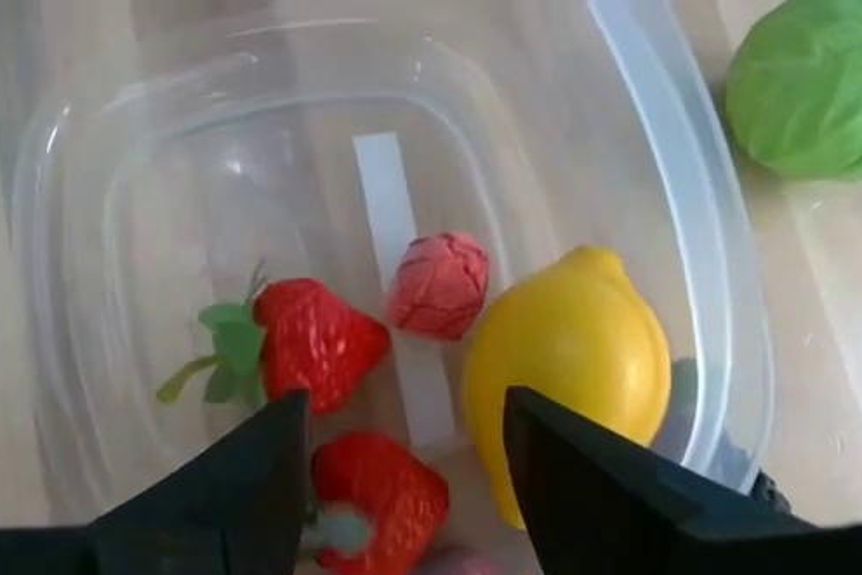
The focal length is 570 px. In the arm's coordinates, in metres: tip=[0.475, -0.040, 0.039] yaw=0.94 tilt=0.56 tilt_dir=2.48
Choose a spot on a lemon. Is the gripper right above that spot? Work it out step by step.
Lemon: at (569, 372)
Where the gripper would land: (398, 417)
Offset right in the image ~ 0.030 m
Offset up in the image ~ 0.007 m
Image right, in the arm's axes = (cos(yaw), sin(yaw)) = (cos(0.94), sin(0.94)) = (0.590, 0.808)
Image up, in the arm's axes = (-sin(yaw), cos(yaw)) = (-0.808, 0.590)
Move = offset right * image right + offset up * image up = 0.030 * (0.590, 0.808) + 0.007 * (-0.808, 0.590) = (0.012, 0.028) m
New position = tip + move = (0.475, -0.040) + (0.012, 0.028) = (0.487, -0.012) m
Distance to move = sqrt(0.012**2 + 0.028**2) = 0.030 m
Lined up (within 0.02 m)? 0.030 >= 0.02, so no
